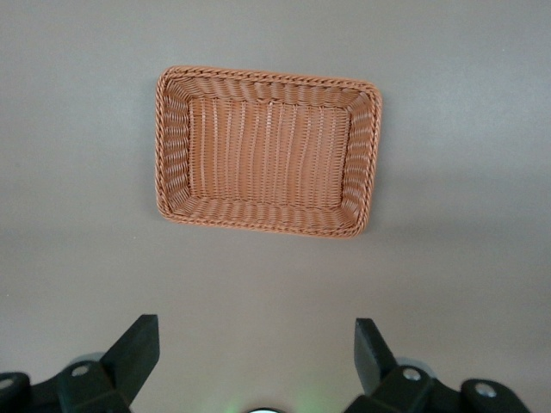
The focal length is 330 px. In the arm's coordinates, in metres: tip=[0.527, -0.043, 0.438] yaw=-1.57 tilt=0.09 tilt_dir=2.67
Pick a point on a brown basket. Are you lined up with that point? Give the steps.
Brown basket: pixel (264, 151)
Where the gripper would land: (283, 203)
Error right in the picture: about -0.030 m
Error up in the picture: about 0.092 m
Picture right, in the arm's axes = (cos(yaw), sin(yaw)) = (cos(-1.57), sin(-1.57)) = (0.001, -1.000)
Picture up, in the arm's axes = (-sin(yaw), cos(yaw)) = (1.000, 0.001)
Move = error right * picture right + error up * picture up = -0.030 * (0.001, -1.000) + 0.092 * (1.000, 0.001) = (0.092, 0.030) m
Target = tip + move = (0.527, -0.043) + (0.092, 0.030) = (0.619, -0.013) m
Length of the move = sqrt(0.092^2 + 0.030^2) = 0.097 m
Lined up (within 0.02 m)? 0.097 >= 0.02, so no
